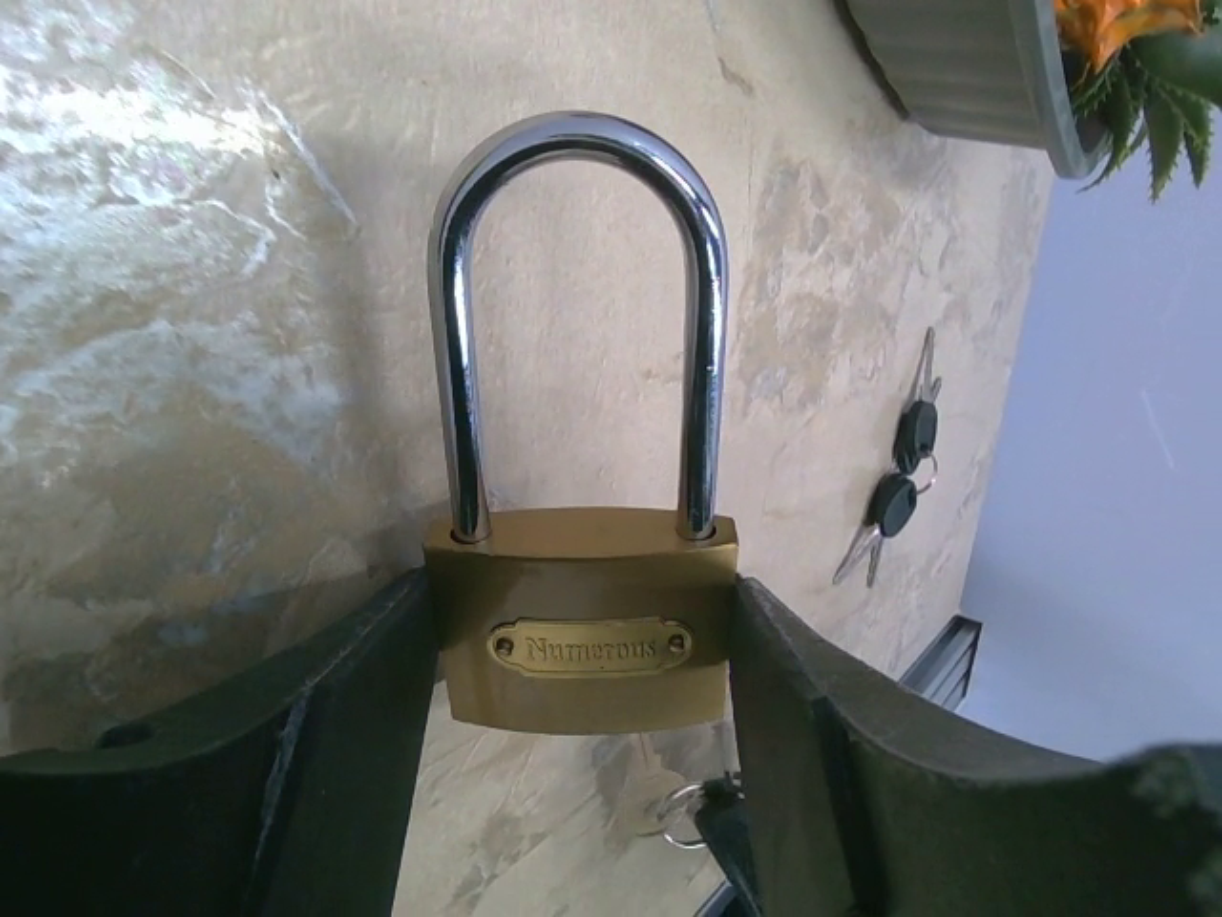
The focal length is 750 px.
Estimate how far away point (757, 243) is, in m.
0.220
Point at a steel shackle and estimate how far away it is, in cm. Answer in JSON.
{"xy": [566, 134], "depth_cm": 10.0}
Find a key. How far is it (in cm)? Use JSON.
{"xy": [919, 421], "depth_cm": 35.8}
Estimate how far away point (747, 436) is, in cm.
24.5
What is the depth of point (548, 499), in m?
0.176
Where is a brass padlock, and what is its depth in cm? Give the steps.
Position in the image: (583, 616)
Opposite edges: (443, 423), (718, 423)
Size in pixels = 718 - 443 = 275 px
Physical size ≈ 4.5 cm
Distance = focal length · physical size / size in pixels = 750 · 4.5 / 275 = 12.3 cm
